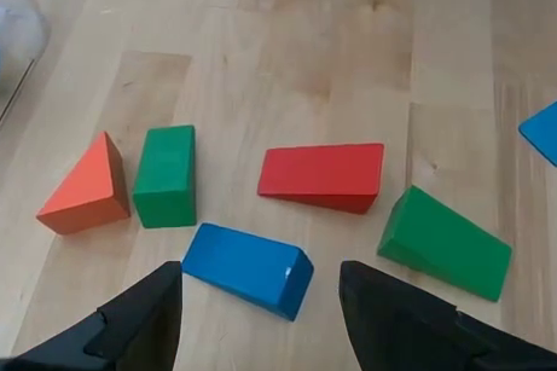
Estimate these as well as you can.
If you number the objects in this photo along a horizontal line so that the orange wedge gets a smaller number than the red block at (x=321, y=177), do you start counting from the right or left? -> left
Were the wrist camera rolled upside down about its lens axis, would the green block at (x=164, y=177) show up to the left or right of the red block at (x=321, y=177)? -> right
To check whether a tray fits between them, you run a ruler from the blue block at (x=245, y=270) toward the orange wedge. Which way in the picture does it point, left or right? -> left
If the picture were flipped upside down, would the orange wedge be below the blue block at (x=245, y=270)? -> yes
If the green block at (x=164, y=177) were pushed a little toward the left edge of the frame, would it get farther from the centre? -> yes
